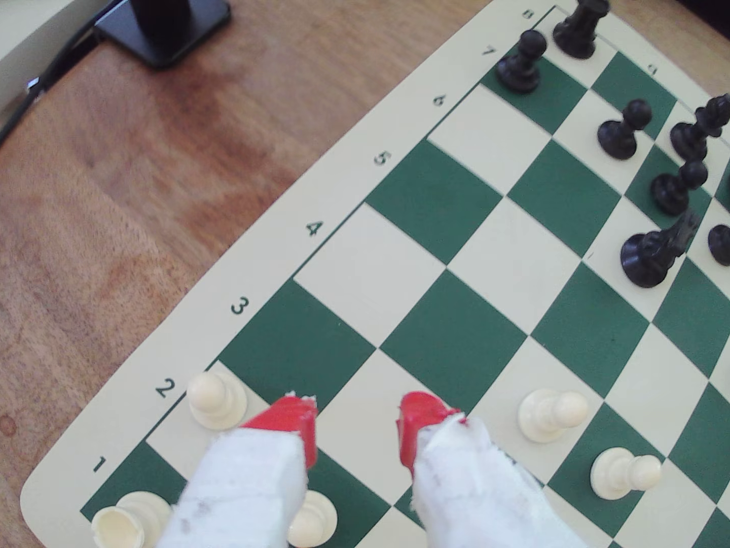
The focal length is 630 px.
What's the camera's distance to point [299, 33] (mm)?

237

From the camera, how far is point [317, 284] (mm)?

205

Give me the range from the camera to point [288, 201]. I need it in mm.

213

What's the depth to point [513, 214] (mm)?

219

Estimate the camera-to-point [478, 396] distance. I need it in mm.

198

